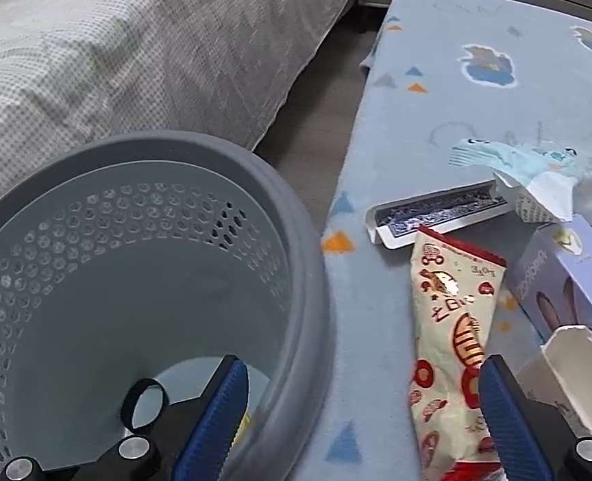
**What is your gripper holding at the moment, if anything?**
Nothing, it's empty.

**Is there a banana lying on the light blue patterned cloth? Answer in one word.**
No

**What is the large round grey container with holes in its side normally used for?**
It is normally used for holding things such as laundry or rubbish.

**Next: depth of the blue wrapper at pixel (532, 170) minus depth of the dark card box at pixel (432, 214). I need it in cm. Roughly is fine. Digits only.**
-5

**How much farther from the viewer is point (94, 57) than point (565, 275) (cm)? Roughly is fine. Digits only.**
23

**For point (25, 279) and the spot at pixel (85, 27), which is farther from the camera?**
spot at pixel (85, 27)

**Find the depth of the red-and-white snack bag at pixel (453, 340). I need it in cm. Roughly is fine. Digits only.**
14

